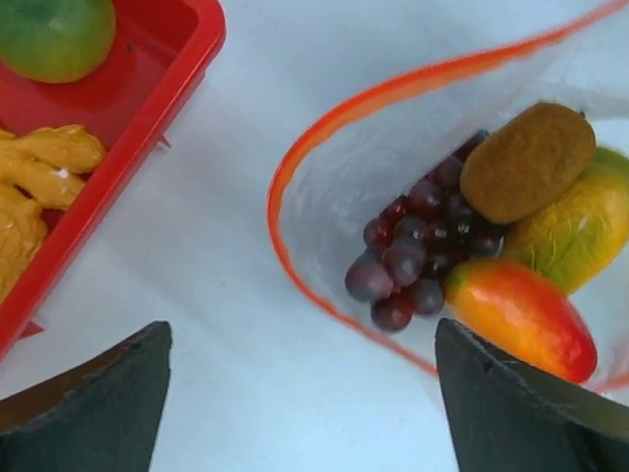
Q: The round green fruit — depth? No need to be exact. Tell me briefly.
A: Roughly 29 cm from the viewpoint.
Q: Camera-to-point at (156, 200) range? No need to be exact. Tell me briefly.
A: Approximately 35 cm.
Q: What's the z-distance of the brown oval fruit from the camera? No need to be exact. Answer in a sentence.
A: The depth is 26 cm.
Q: Estimate the camera's range to the bag @ (324, 221). No need to be exact. Tell me briefly.
A: About 36 cm.
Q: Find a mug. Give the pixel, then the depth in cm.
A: This photo doesn't show any mug.
Q: Roughly how far is the point at (3, 243) from the point at (266, 443) in the actual scene? No need to be exact. Tell me briefly.
A: Best guess: 21 cm.
